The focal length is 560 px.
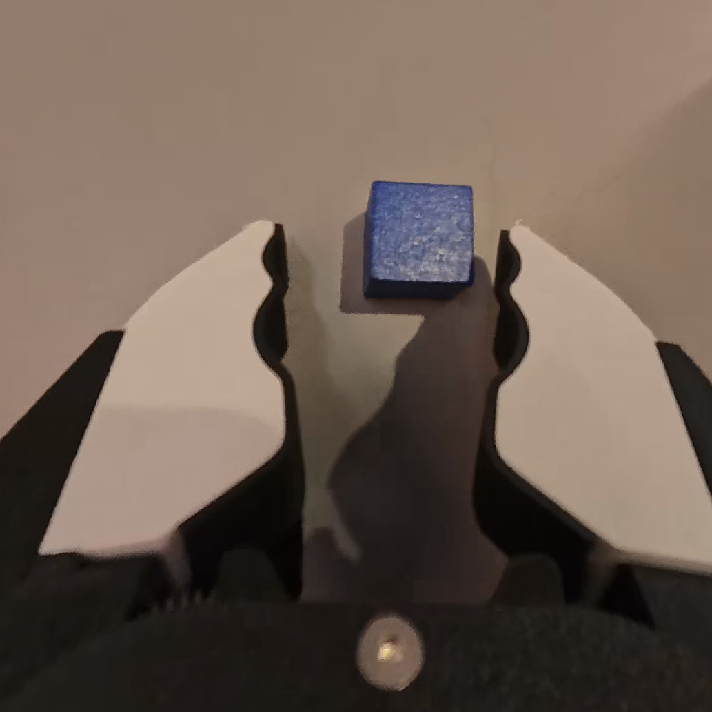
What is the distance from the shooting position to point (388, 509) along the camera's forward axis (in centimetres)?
15.2

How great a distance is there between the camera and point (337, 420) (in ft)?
0.498

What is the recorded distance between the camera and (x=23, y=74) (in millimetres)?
149

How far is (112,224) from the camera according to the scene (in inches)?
5.89

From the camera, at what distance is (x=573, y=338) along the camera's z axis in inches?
3.54

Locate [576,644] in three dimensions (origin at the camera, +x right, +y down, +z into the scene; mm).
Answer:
(20, 25, 54)

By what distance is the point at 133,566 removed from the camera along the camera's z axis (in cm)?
6.5

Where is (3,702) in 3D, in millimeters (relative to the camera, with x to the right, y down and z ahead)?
(-30, 29, 57)

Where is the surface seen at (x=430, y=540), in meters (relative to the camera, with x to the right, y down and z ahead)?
(0.021, 0.046, 0.152)

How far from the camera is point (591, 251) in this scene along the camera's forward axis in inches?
6.17

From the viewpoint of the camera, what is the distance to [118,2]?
151 millimetres

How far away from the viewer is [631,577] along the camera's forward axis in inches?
2.48
